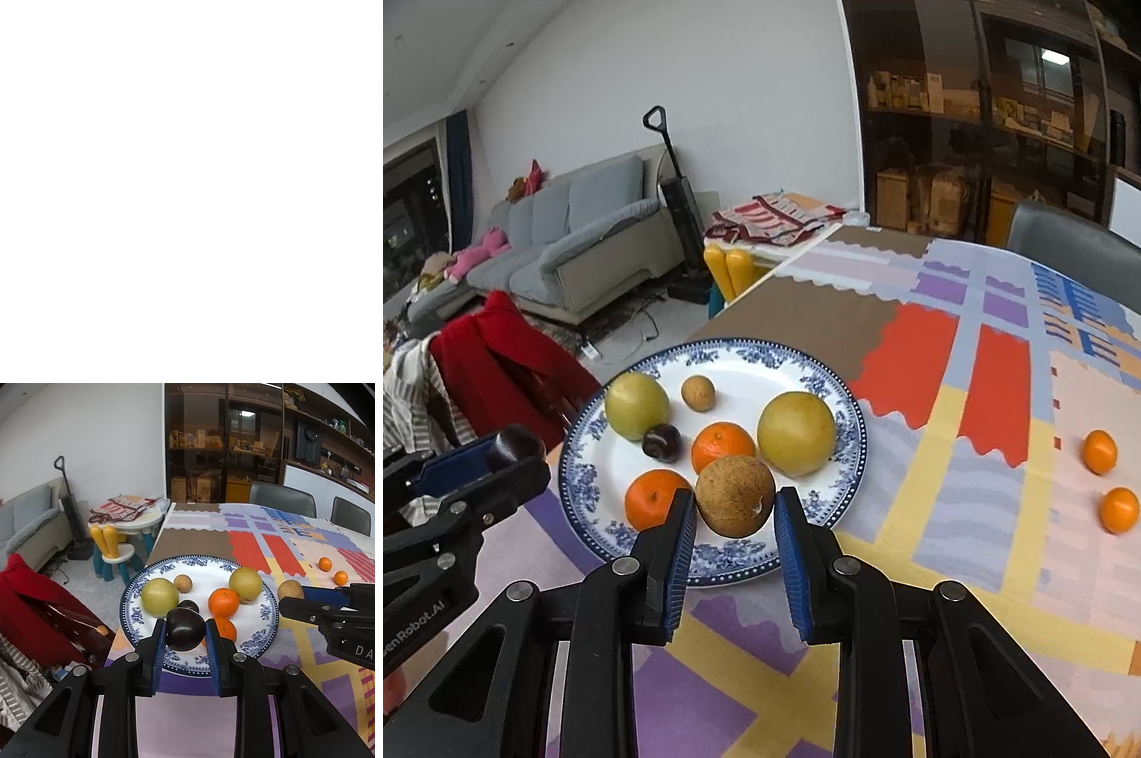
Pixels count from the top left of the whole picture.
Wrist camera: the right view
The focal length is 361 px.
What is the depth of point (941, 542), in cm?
17.4
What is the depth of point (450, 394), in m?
0.362
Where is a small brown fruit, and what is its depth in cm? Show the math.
Location: (698, 393)
Endpoints: (698, 374), (698, 412)
Apparent size = 412 - 374 = 38 px
Physical size ~ 2.8 cm
Distance from the camera = focal length * physical size / apparent size = 361 * 2.8 / 38 = 26.6 cm
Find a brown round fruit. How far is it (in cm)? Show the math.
Location: (734, 496)
Endpoints: (726, 454), (746, 537)
Apparent size = sqrt((746 - 726)**2 + (537 - 454)**2) = 85 px
Physical size ~ 2.8 cm
Distance from the camera = focal length * physical size / apparent size = 361 * 2.8 / 85 = 11.9 cm
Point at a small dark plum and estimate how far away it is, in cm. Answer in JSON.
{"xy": [662, 442], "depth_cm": 23.3}
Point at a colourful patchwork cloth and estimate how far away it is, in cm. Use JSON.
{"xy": [991, 409], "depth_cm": 23.4}
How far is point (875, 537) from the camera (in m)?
0.186
